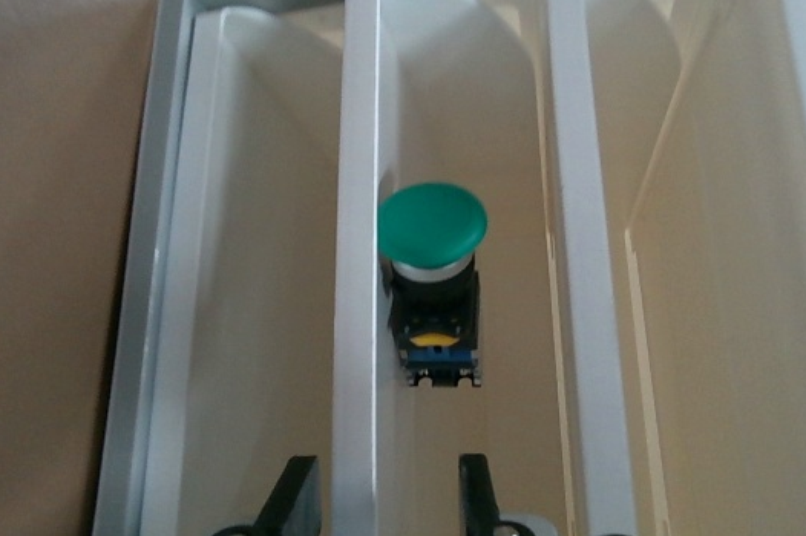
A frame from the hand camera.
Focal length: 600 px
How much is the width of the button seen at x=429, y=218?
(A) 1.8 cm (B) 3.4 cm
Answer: (B)
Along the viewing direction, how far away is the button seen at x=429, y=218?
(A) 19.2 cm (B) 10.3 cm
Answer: (A)
